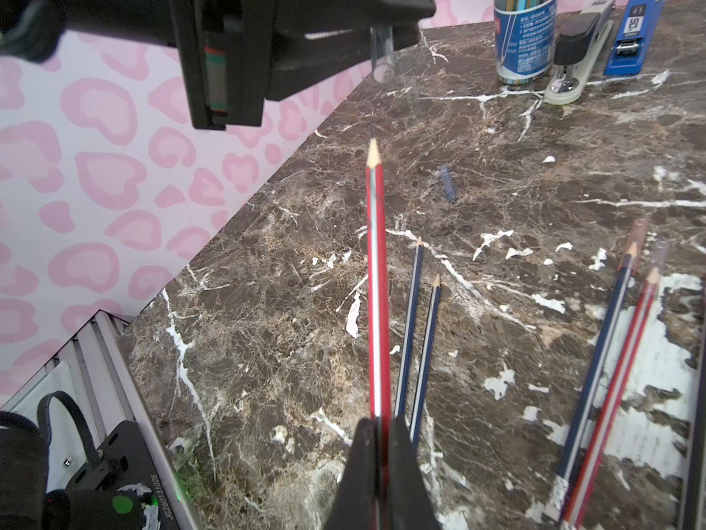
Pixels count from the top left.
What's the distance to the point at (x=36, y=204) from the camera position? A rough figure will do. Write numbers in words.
Thirty-nine centimetres.

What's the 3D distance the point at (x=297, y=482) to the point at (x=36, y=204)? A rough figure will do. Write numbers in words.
Forty-four centimetres.

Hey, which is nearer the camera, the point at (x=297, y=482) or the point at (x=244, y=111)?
The point at (x=244, y=111).

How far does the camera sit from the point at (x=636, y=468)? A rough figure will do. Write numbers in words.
Fifteen centimetres.

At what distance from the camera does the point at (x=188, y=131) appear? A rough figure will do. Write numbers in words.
Forty-seven centimetres.

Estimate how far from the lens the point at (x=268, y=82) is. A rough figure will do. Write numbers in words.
Twelve centimetres.

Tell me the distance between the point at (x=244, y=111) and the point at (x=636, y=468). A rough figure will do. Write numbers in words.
Twenty-six centimetres.

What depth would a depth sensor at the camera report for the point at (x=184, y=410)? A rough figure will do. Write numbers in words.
Thirty centimetres.

